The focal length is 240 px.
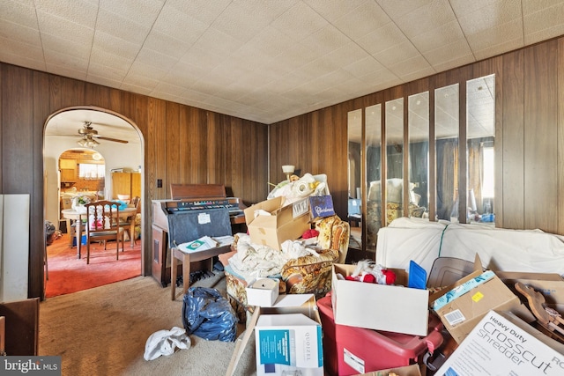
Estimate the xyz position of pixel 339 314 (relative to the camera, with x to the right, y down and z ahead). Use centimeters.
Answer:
(30, 65, 121)

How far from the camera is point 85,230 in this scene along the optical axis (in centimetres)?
413

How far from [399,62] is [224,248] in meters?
2.66

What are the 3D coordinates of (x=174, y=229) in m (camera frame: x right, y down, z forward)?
(-1.22, 0.47, 2.69)

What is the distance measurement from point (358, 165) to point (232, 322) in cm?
245

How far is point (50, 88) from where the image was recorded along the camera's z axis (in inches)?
98.7

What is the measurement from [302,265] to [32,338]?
1.64 metres

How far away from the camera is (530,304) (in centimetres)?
117

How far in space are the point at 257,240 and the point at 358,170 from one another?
1807 mm

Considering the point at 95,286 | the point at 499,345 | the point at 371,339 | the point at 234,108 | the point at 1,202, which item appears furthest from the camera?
the point at 234,108

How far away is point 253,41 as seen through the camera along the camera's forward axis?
1.97 meters

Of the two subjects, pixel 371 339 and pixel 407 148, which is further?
pixel 407 148

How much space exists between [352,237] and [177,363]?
97.7 inches

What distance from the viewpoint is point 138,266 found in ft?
11.4

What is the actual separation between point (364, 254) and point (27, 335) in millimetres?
3162

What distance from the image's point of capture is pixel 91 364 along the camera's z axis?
1.57 meters

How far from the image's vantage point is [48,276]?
306 cm

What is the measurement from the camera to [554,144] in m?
1.97

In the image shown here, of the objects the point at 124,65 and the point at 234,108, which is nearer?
the point at 124,65

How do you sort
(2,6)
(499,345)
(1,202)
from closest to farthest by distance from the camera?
(499,345), (2,6), (1,202)

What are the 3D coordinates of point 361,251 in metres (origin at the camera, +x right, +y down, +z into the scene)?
(1.09, 0.87, 3.23)

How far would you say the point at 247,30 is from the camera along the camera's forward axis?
183 cm

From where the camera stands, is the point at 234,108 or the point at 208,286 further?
the point at 234,108
